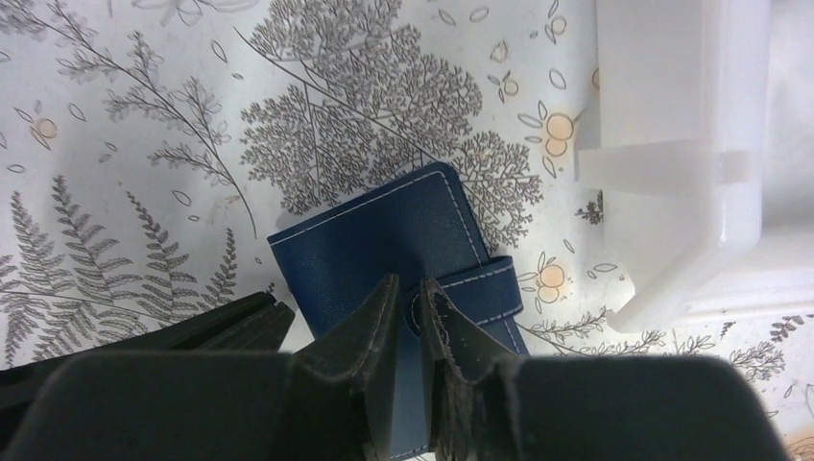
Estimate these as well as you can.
What's the sideways correction so the jaws line up with the wallet at 402,230?
Answer:
left by 0.2 cm
how far ahead of the gripper tips is the wallet at 402,230 along its axis
Answer:
1.8 cm
